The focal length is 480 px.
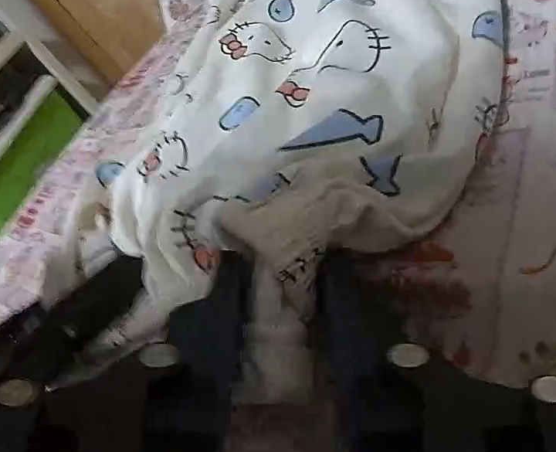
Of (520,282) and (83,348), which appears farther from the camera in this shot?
(83,348)

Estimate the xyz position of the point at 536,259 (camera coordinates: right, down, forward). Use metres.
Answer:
(0.060, 0.010, 0.100)

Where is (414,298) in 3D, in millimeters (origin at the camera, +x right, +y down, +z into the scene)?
(35, 20, 119)

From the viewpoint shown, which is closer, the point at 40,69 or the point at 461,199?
the point at 461,199

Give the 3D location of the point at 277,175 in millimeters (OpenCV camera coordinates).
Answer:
(0, -15, 141)

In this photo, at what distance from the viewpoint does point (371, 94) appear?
14.0 centimetres

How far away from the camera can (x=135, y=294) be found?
0.568 feet

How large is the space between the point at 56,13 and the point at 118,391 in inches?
54.85

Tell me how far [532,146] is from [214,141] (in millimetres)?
114

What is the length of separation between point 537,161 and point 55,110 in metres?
1.275

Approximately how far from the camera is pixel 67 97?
118.9cm

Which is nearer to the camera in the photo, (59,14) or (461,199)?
(461,199)

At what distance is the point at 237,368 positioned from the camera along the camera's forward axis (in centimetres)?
8.6

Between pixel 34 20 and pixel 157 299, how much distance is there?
1293 mm

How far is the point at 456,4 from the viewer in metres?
0.155

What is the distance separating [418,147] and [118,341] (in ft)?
0.406

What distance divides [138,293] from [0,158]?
3.531 feet

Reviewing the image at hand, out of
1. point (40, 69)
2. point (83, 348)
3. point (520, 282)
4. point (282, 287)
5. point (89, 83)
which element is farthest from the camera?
point (89, 83)

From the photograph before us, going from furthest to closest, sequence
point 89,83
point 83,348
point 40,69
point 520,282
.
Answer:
point 89,83
point 40,69
point 83,348
point 520,282

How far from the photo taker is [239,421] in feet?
0.431

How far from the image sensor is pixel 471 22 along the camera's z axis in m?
0.146

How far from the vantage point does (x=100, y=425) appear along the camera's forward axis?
67 mm

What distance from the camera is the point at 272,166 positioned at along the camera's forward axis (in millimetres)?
145
